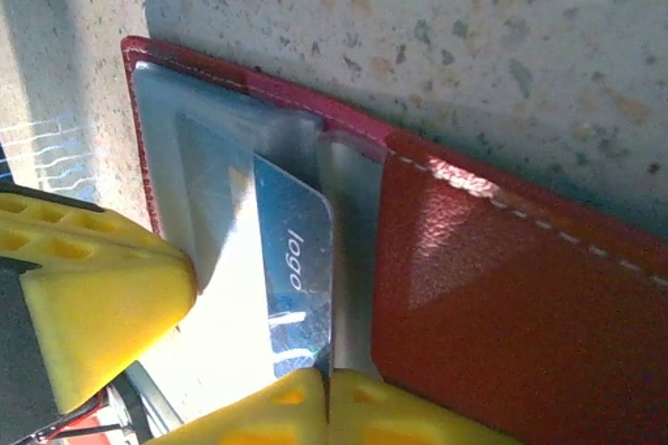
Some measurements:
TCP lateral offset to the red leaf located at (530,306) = 2 cm right.
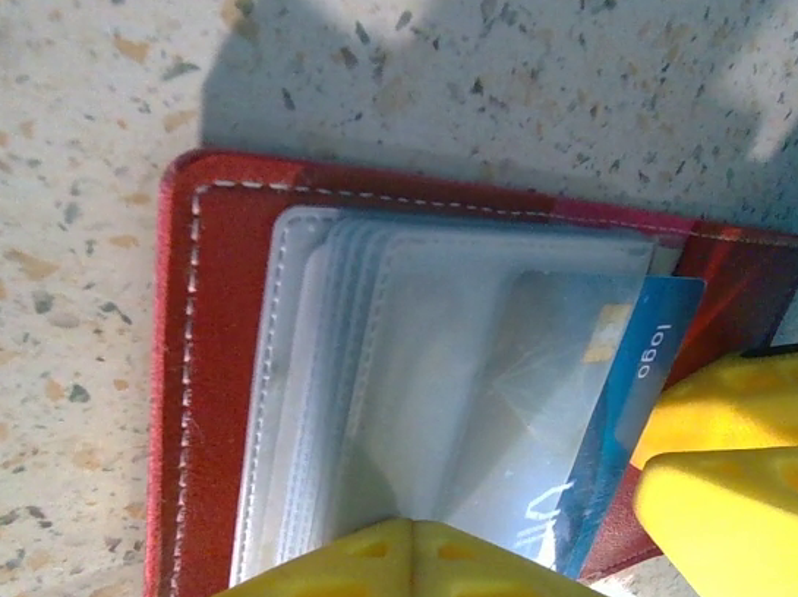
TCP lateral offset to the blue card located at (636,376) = 4 cm right.
